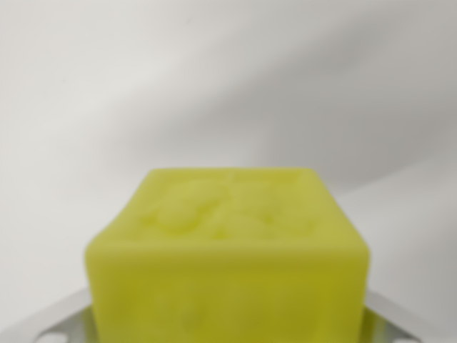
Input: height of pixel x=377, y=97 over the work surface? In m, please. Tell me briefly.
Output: It's 0.000 metres up.
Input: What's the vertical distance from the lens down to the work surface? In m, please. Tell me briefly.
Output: The camera is at 0.192 metres.
